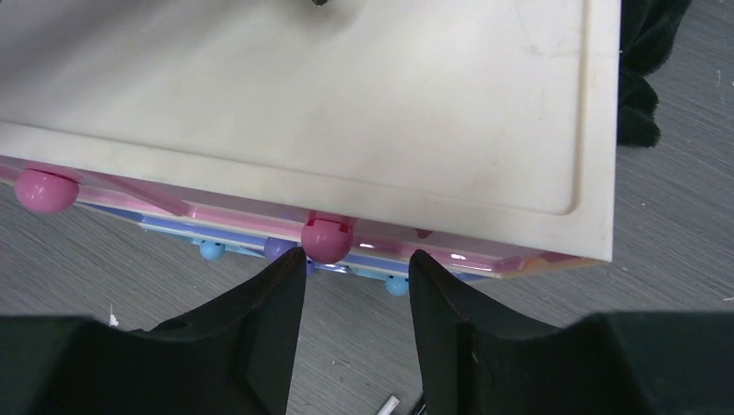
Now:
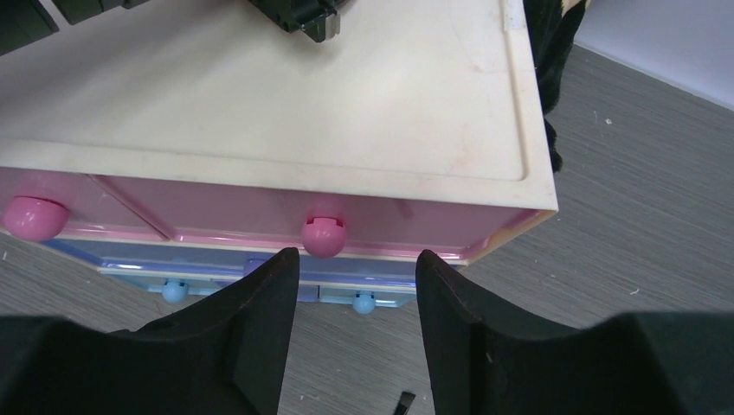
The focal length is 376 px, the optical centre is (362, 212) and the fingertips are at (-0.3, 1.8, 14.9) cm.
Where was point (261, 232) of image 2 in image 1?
[273, 216]
